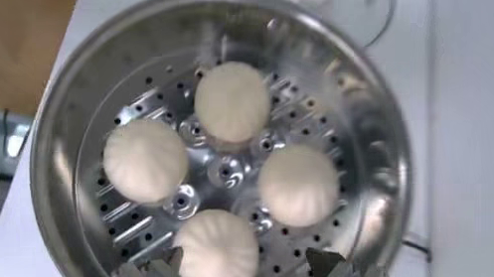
Is the cream-white baozi at (145, 162) more than 5 cm wide, edge to edge?
[a] Yes
[b] No
Answer:
[a] Yes
Camera-to-cream-white baozi at (145, 162) range?
[a] 27.1 cm
[b] 18.0 cm
Answer:
[a] 27.1 cm
